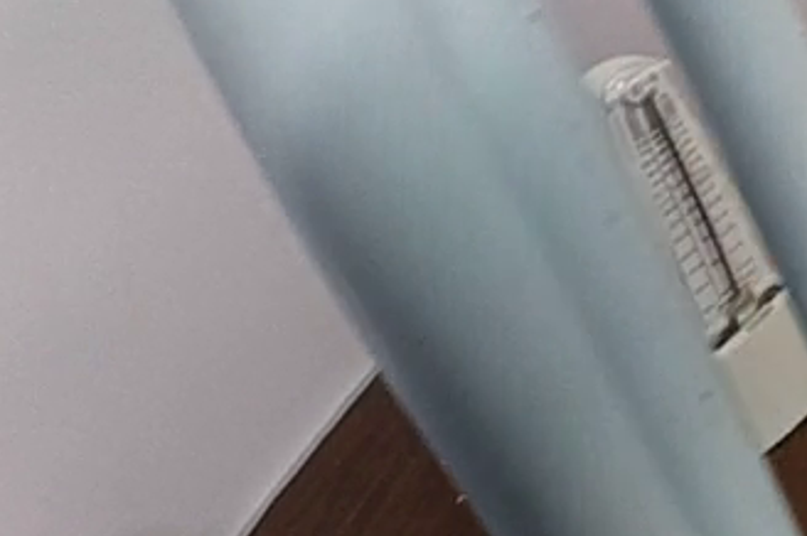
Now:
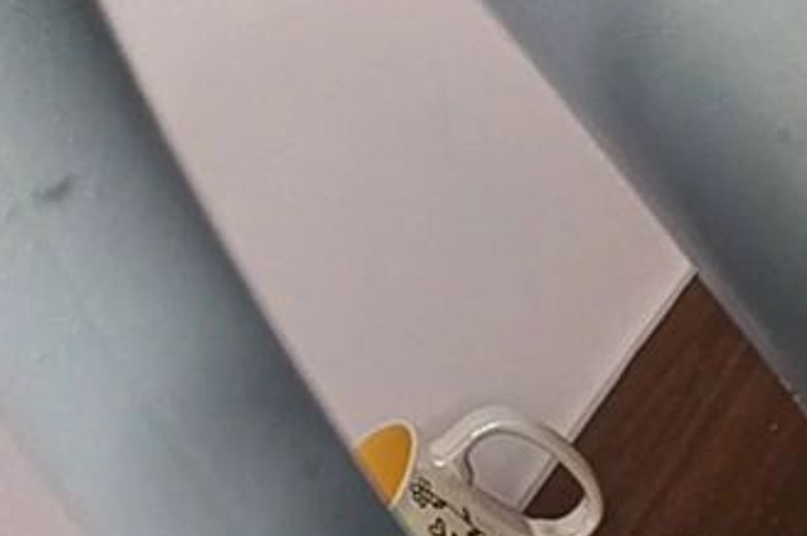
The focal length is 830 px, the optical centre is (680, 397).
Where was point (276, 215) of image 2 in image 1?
out of view
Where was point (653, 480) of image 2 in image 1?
out of view
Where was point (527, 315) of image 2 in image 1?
[183, 460]
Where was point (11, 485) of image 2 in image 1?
out of view
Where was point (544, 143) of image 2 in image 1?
[209, 306]
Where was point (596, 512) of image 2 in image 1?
out of view
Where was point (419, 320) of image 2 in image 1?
[90, 459]
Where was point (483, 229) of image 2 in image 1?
[150, 381]
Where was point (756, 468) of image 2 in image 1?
out of view
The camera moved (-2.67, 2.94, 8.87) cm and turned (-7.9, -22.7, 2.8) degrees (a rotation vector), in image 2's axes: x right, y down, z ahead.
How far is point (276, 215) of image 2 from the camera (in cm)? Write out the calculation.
In image 1: out of view, so can't triangulate
Estimated depth: about 40.5 cm
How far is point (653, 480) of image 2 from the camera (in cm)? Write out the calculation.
In image 1: out of view, so can't triangulate
Estimated depth: about 42.8 cm
